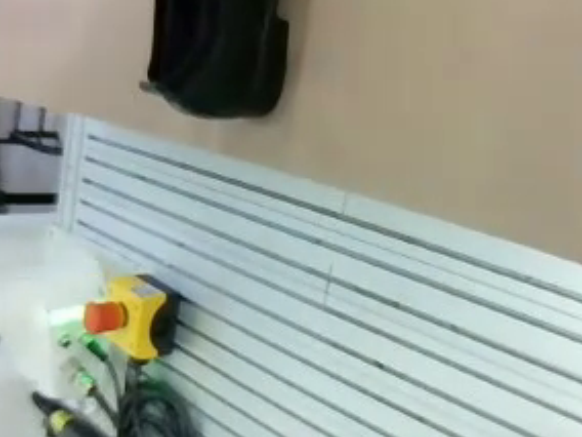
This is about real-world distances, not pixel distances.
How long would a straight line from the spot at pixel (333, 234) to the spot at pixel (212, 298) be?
19.7 centimetres
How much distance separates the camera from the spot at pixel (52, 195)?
131.1 centimetres
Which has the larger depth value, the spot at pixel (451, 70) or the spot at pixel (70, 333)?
the spot at pixel (70, 333)
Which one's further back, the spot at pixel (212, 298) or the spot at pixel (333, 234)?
the spot at pixel (212, 298)
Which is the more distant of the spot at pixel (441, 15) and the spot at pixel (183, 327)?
the spot at pixel (183, 327)
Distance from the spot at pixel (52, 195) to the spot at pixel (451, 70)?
101.0 centimetres
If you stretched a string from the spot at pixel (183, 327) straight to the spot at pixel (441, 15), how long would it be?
53.5 centimetres
